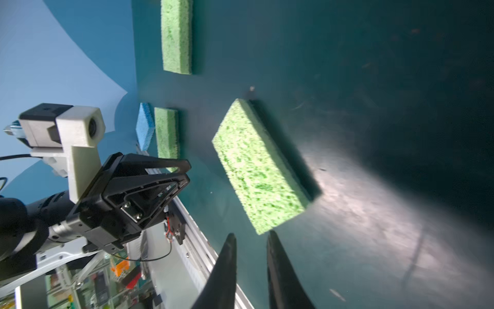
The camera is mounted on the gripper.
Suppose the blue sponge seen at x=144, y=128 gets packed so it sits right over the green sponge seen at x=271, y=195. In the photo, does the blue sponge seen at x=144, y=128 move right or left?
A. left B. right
B.
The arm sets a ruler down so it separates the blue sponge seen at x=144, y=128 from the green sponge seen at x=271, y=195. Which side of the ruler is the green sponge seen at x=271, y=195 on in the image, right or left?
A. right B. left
A.
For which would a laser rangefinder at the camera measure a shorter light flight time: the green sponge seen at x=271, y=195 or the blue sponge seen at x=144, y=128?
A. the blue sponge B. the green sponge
B.
